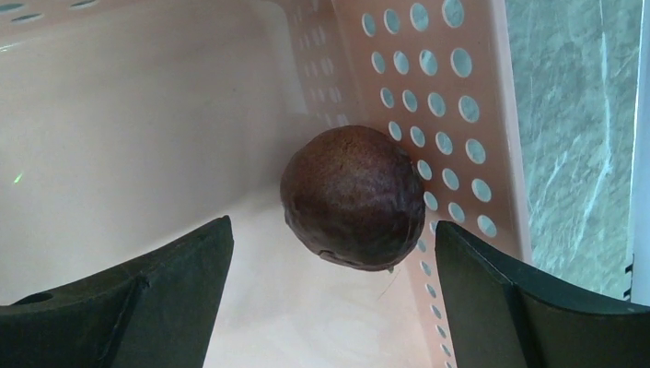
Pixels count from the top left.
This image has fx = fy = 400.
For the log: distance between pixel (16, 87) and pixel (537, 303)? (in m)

I get 0.162 m.

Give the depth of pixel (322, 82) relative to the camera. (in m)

Somewhere near 0.173 m.

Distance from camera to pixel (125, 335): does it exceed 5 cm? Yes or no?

Yes.

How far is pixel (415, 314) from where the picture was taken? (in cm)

Approximately 23.4 cm.

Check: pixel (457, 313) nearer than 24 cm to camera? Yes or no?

Yes.

